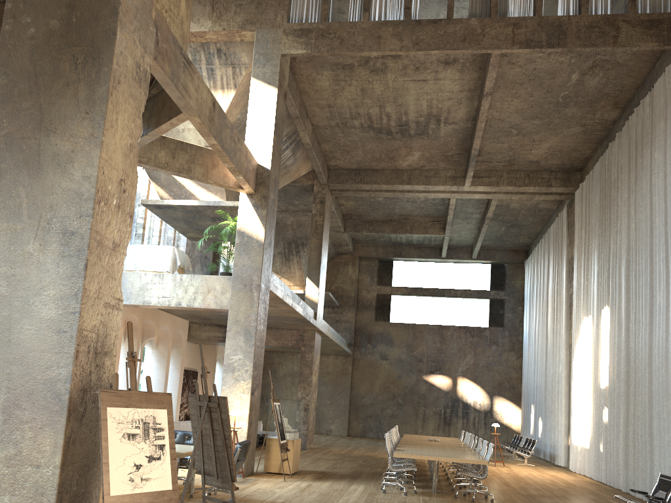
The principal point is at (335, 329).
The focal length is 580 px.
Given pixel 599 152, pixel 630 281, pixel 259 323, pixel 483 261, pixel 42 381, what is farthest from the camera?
pixel 483 261

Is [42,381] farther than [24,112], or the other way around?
[24,112]

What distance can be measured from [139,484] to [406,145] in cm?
1492

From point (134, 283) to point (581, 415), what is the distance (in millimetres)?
12393

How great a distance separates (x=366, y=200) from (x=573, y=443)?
11.4 metres

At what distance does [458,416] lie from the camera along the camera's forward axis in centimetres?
2693

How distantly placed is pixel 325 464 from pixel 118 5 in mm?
11600

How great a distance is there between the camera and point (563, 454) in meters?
18.1

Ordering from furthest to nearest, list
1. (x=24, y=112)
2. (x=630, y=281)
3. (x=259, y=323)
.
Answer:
(x=630, y=281) > (x=259, y=323) > (x=24, y=112)

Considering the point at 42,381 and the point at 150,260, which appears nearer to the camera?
the point at 42,381

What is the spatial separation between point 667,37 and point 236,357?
1039 centimetres

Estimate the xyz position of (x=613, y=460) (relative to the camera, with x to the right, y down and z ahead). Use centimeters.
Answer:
(644, 305, 1336)

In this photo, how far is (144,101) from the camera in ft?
17.6

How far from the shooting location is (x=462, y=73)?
13396 millimetres

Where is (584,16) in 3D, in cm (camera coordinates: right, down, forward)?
(492, -619, 1137)

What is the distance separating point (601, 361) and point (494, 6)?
869 centimetres

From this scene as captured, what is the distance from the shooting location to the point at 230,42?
12848 mm

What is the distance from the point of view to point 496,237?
2566 centimetres

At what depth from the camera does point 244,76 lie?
13.2 m

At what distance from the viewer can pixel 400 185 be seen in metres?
19.0

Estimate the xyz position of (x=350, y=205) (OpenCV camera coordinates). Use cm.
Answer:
(59, -492, 2296)

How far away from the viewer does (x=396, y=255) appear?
28.1m

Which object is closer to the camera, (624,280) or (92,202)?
(92,202)
